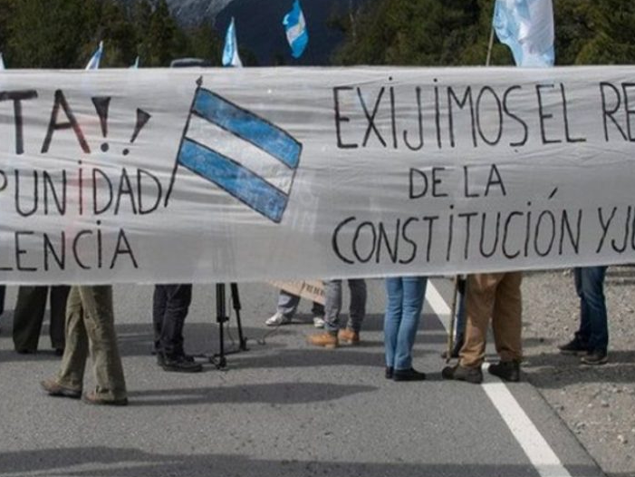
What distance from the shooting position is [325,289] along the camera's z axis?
9860mm

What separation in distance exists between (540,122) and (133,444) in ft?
9.80

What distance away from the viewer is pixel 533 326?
1095 centimetres

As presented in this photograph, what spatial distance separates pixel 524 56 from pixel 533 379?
2.49 metres

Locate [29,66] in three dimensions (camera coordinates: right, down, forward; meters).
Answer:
(-12.05, -7.18, 48.76)

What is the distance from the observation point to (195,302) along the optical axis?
1227cm

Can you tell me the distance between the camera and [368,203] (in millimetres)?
6444

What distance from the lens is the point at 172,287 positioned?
8.67 m

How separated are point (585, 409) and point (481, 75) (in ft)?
8.45

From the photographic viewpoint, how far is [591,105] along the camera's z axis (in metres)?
6.71

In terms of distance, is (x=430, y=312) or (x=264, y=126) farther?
(x=430, y=312)

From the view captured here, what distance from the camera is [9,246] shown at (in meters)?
6.23

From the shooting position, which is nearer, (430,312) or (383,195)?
(383,195)

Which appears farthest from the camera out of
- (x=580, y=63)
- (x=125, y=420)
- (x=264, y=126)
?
(x=580, y=63)

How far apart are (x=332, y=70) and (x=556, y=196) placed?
1.45m

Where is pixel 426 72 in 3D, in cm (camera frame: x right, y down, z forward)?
(60, -92, 657)

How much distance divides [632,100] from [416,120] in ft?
4.18

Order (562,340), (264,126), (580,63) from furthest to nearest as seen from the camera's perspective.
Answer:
(580,63) > (562,340) > (264,126)

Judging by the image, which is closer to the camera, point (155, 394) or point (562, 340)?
point (155, 394)

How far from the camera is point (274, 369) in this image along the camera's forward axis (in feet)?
29.6

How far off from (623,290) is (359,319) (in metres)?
4.25

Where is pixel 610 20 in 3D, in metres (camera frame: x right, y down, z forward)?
(5.22, -3.89, 21.20)

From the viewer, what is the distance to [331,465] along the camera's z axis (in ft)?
21.7
